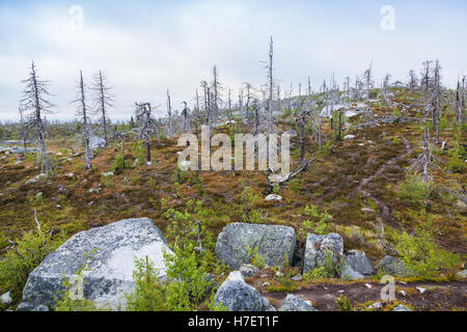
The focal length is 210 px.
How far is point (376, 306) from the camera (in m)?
4.988
